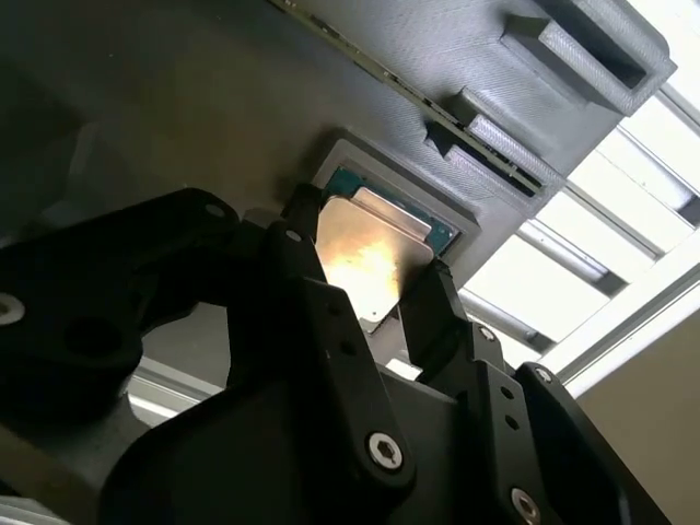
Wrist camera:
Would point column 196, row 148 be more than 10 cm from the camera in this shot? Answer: Yes.
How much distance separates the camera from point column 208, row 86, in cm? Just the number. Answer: 13.2
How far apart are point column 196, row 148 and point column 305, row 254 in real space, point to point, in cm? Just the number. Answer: 6.5
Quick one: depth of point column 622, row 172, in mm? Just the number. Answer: 155
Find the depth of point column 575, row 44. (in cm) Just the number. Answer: 10.6
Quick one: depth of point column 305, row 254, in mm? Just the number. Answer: 105
